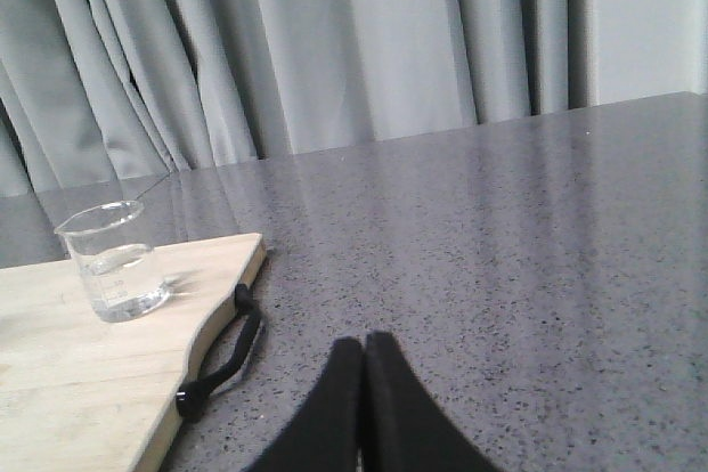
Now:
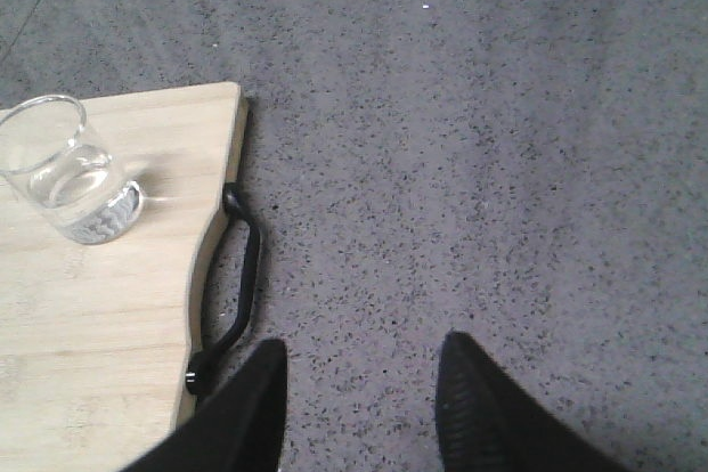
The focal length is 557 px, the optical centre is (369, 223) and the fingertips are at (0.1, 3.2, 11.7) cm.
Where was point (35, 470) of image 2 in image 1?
[21, 457]
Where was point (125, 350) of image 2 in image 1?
[127, 378]
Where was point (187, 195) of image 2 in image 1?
[205, 290]
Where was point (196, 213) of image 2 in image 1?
[210, 299]
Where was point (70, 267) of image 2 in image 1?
[95, 335]
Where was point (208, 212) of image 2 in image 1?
[220, 297]
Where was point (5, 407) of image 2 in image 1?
[9, 420]
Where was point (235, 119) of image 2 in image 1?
[254, 251]
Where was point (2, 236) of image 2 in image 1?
[47, 322]
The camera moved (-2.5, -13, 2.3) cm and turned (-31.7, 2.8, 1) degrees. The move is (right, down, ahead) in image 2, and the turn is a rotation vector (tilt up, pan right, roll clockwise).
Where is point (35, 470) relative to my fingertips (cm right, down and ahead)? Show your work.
Same point in image 1: (21, 457)
Lens distortion: small
Without the rotation = (21, 457) rotated by (31.7, -2.8, -1) degrees = (10, 144)
Disparity in y = 144 - 470 = -326 px
Pixels from centre = 144 - 223 = -79 px
Depth = (focal length · move down - pixels from centre · move ahead) / disparity = (557 · (-13) - (-79) · 2.3) / (-326) = (-7241 - (-181.7)) / (-326) = -7059.3 / (-326) = 21.7 cm
Right of the camera ≈ -12.9 cm
Down from the camera ≈ 9.5 cm
Offset = (right, down, depth) - fingertips = (-12.9, 9.5, 21.7) - (0.1, 3.2, 11.7) = (-13.0, 6.3, 10.0) cm
Would the fingertips close on that exact spot? no
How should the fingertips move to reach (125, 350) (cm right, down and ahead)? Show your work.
Same point in image 1: (127, 378)
Lens distortion: small
Without the rotation = (127, 378) rotated by (31.7, -2.8, -1) degrees = (93, 66)
Disparity in y = 66 - 350 = -284 px
Pixels from centre = 66 - 223 = -157 px
Depth = (focal length · move down - pixels from centre · move ahead) / disparity = (557 · (-13) - (-157) · 2.3) / (-284) = (-7241 - (-361.1)) / (-284) = -6879.9 / (-284) = 24.2 cm
Right of the camera = (x - centre x) · depth / focal length = (125 - 369) · 24.2 / 557 = -10.6 cm
Down from the camera = (y - centre y) · depth / focal length = (350 - 223) · 24.2 / 557 = 5.5 cm
Offset = (right, down, depth) - fingertips = (-10.6, 5.5, 24.2) - (0.1, 3.2, 11.7) = (-10.7, 2.3, 12.5) cm
Would the fingertips close on that exact spot? no
